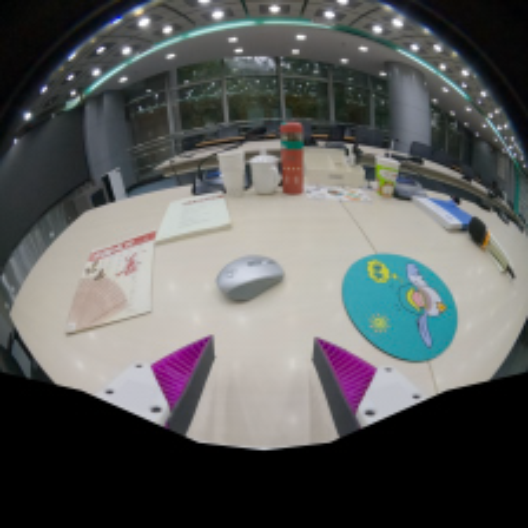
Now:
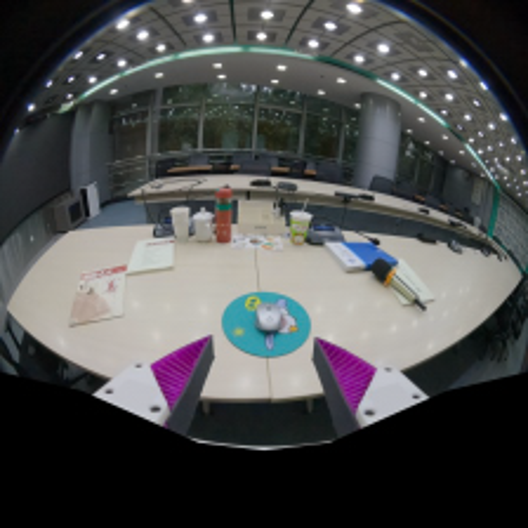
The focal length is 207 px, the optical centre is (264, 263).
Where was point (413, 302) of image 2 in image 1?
[506, 270]
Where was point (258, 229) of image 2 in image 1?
[333, 179]
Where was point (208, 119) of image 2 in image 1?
[230, 95]
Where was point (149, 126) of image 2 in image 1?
[169, 107]
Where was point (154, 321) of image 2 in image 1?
[212, 319]
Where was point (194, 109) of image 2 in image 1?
[215, 85]
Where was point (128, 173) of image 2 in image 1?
[153, 154]
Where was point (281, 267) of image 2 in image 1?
[384, 222]
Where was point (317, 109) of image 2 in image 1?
[342, 78]
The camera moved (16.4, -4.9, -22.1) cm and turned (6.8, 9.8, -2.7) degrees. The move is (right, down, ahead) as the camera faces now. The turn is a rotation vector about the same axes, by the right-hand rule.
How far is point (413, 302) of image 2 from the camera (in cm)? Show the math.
Same point in image 1: (506, 270)
Lens distortion: too large to triangulate
Estimated depth ~ 56.3 cm
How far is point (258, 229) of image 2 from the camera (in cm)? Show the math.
Same point in image 1: (333, 179)
Lens distortion: too large to triangulate
Estimated depth ~ 94.0 cm
